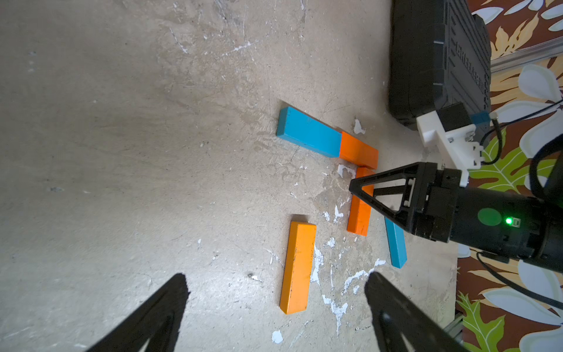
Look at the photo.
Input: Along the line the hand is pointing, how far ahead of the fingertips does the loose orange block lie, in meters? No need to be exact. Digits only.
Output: 0.08
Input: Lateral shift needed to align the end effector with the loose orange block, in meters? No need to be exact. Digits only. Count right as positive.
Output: +0.02
